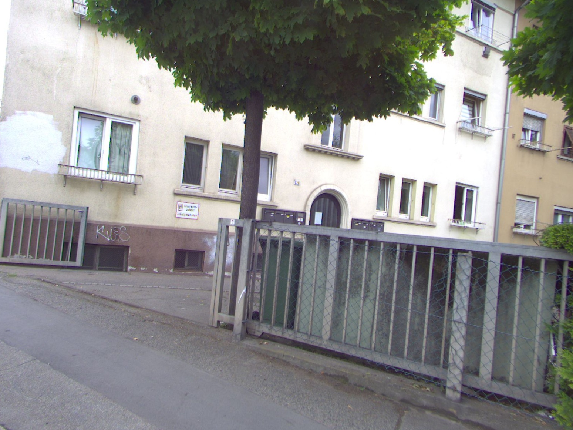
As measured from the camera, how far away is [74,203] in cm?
692

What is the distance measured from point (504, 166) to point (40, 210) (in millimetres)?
13561

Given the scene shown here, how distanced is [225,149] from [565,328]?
7.10 meters

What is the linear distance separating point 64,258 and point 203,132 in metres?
3.74

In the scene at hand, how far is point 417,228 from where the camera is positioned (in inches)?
437

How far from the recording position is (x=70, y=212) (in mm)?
6895

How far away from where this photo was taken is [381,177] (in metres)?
10.8

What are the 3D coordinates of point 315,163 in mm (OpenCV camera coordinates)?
(733, -1258, 9398)

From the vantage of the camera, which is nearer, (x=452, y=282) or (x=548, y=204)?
(x=452, y=282)

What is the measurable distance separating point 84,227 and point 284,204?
442 centimetres

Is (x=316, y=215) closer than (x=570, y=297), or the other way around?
(x=570, y=297)

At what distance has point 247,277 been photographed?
8463mm

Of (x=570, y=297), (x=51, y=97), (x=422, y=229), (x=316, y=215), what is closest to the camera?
(x=570, y=297)

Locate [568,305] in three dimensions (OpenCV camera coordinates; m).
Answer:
(2.01, 0.62, 2.67)

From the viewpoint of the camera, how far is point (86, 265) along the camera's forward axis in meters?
7.18

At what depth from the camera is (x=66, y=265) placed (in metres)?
6.64

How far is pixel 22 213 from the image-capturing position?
6521mm

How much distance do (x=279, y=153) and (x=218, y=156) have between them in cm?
155

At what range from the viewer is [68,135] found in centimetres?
686

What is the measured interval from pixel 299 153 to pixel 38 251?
597cm

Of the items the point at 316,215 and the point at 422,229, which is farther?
the point at 422,229

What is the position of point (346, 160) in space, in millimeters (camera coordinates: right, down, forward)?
(1592, -1397, 9845)

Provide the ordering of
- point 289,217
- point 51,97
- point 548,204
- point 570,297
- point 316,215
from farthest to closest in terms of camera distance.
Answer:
point 548,204
point 316,215
point 289,217
point 51,97
point 570,297
